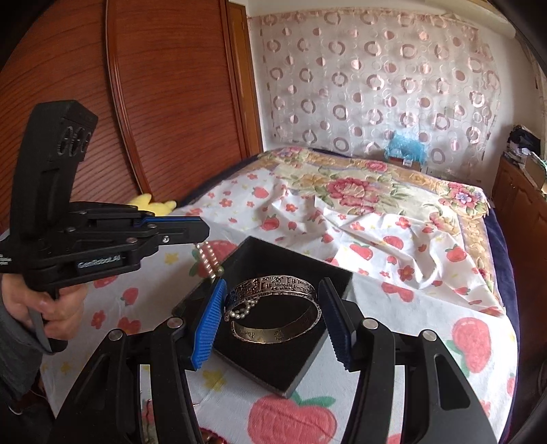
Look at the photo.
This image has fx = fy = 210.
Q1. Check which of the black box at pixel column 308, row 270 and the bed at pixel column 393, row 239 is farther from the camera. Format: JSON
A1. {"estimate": "bed"}

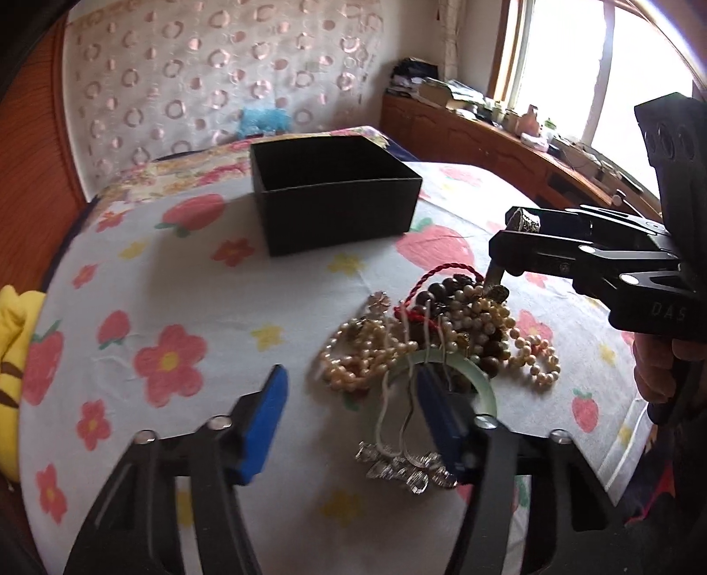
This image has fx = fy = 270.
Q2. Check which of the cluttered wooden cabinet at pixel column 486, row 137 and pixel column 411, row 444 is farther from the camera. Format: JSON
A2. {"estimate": "cluttered wooden cabinet at pixel column 486, row 137"}

